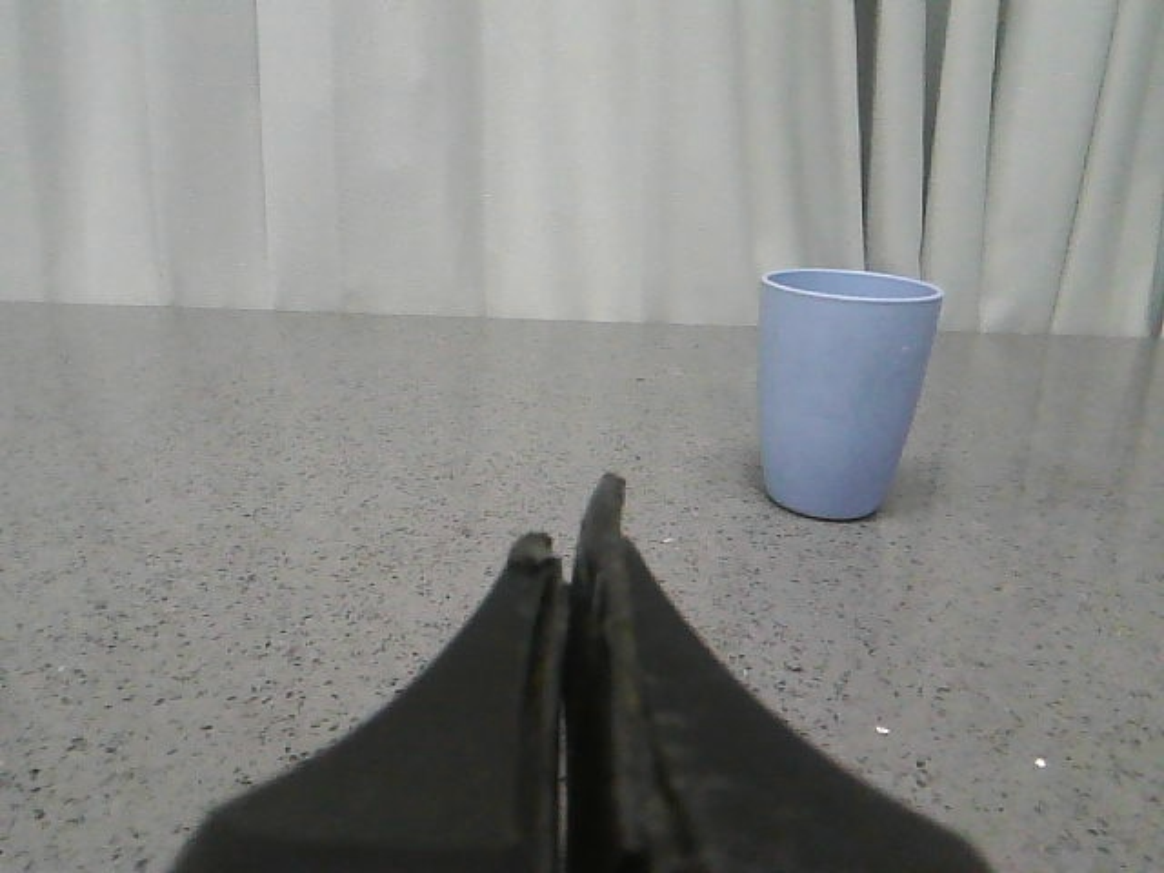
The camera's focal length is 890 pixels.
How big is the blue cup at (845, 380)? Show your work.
Actual span ≈ 12.1 cm
Endpoints: (838, 520), (852, 271)
Span in pixels = sqrt((852 - 838)^2 + (520 - 271)^2) = 249 px
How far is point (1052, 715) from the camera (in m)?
0.279
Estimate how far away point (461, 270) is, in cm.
77.8
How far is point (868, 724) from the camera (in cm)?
27.1
